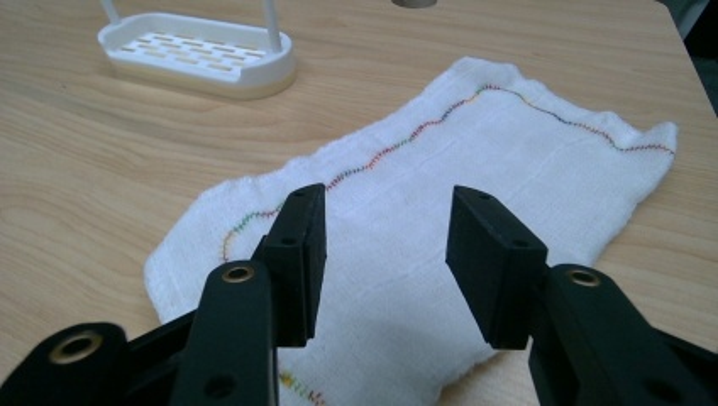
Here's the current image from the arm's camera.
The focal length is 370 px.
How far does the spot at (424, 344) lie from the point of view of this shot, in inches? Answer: Relative to the camera, the spot at (424, 344) sits at a depth of 6 inches.
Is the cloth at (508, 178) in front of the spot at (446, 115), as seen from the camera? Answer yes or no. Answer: Yes.
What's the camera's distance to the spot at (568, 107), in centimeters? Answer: In camera coordinates, the spot at (568, 107) has a depth of 25 centimeters.
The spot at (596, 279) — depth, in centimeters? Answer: Seen from the camera, the spot at (596, 279) lies at a depth of 7 centimeters.
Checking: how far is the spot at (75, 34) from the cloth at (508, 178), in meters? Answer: The distance separating the spot at (75, 34) and the cloth at (508, 178) is roughly 0.42 meters.
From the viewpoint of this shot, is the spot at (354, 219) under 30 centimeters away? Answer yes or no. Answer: Yes.
